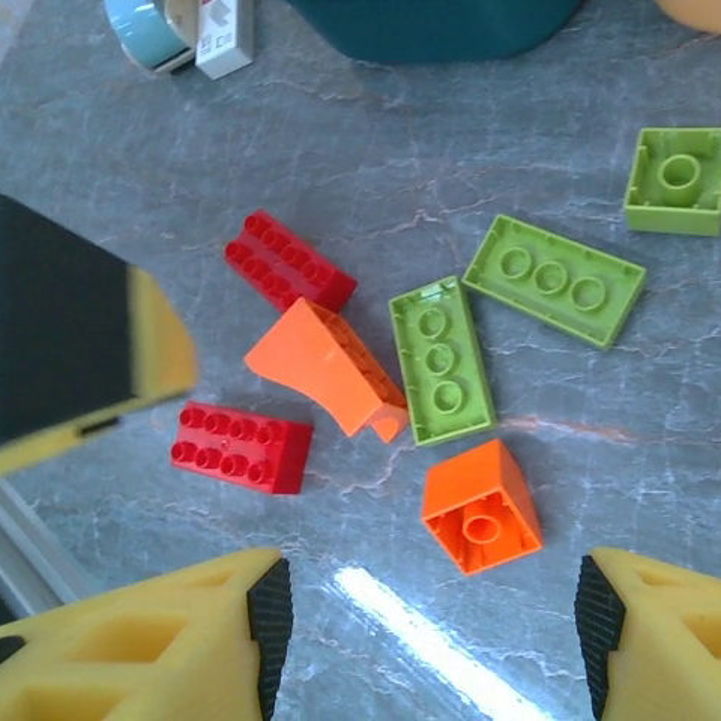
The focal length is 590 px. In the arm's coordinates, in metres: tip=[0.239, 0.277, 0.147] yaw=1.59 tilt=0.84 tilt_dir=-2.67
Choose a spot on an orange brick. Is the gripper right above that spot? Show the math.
Orange brick: at (481, 508)
Spot straight below the gripper: (594, 546)
Offset right in the image ~ -0.034 m
Offset up in the image ~ 0.014 m
Image right, in the arm's axes = (cos(yaw), sin(yaw)) = (cos(1.59), sin(1.59)) = (-0.019, 1.000)
Image up, in the arm's axes = (-sin(yaw), cos(yaw)) = (-1.000, -0.019)
Move = offset right * image right + offset up * image up = -0.034 * (-0.019, 1.000) + 0.014 * (-1.000, -0.019) = (-0.013, -0.034) m
Goal = tip + move = (0.239, 0.277) + (-0.013, -0.034) = (0.226, 0.243) m
Distance to move = sqrt((-0.013)**2 + (-0.034)**2) = 0.036 m
Lined up (within 0.02 m)? 0.036 >= 0.02, so no
